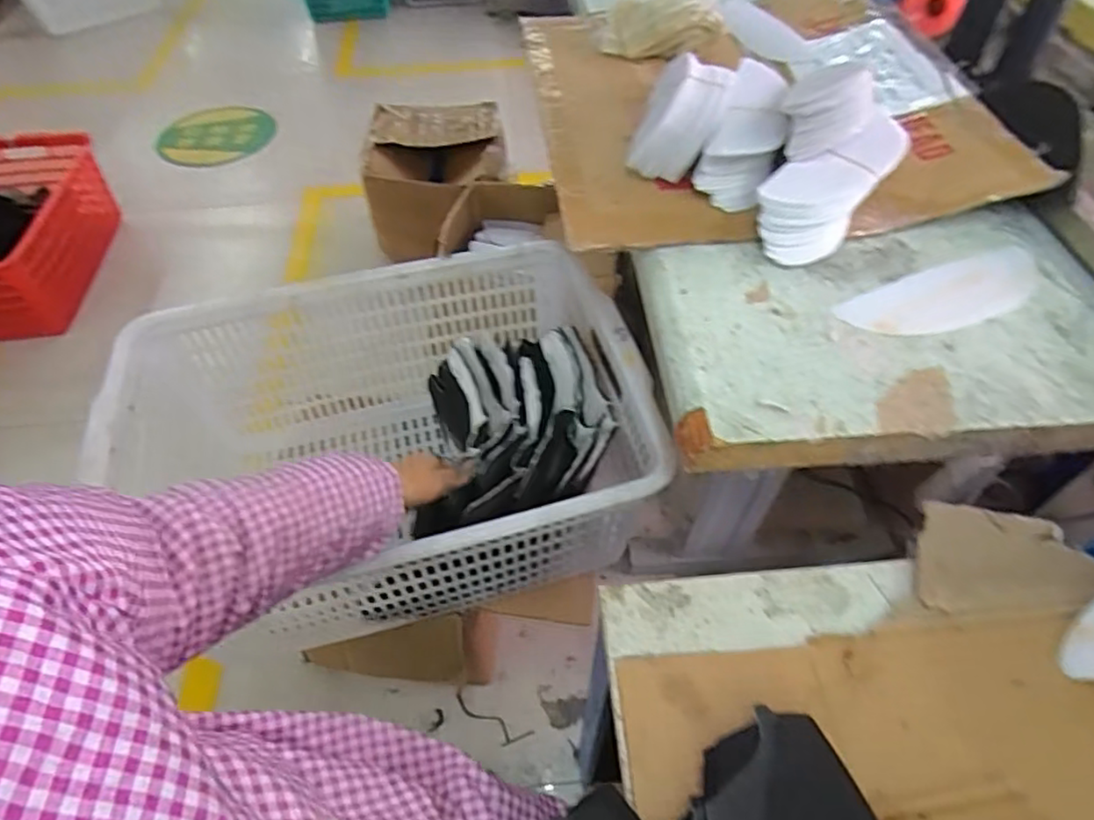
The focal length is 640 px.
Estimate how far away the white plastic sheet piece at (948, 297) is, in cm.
57.4
